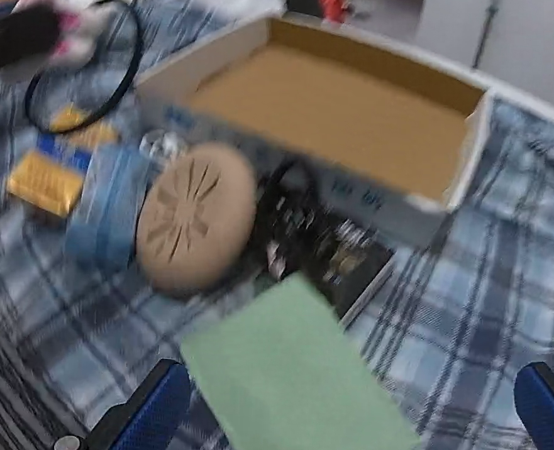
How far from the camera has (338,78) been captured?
351mm

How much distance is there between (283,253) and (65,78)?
0.339 m

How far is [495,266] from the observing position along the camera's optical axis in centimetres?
21.5

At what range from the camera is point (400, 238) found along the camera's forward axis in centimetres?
22.4

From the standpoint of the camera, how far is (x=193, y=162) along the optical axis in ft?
0.716

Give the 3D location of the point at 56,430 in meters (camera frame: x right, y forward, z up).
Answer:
(-0.103, 0.133, -0.086)

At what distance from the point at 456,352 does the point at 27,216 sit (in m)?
0.293

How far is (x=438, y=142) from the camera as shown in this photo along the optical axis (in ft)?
0.968

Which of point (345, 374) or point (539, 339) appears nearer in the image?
point (345, 374)

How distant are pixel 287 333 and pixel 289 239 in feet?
0.138

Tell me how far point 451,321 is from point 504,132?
0.227 meters

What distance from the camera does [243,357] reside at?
16.3 centimetres

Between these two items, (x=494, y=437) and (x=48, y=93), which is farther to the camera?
(x=48, y=93)

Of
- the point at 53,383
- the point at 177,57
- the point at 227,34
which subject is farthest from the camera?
the point at 227,34

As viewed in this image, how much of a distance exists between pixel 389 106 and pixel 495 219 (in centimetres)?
14.2

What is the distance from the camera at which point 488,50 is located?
1.128m

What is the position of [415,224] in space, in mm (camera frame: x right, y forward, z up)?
(78, 209, 1)

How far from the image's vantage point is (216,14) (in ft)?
1.254

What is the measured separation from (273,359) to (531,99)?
17.66 inches

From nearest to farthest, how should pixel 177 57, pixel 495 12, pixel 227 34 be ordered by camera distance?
1. pixel 177 57
2. pixel 227 34
3. pixel 495 12

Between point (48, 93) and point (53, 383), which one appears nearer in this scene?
point (53, 383)

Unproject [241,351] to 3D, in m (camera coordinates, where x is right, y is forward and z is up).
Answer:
(-0.017, 0.165, -0.055)

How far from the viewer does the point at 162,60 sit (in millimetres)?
350
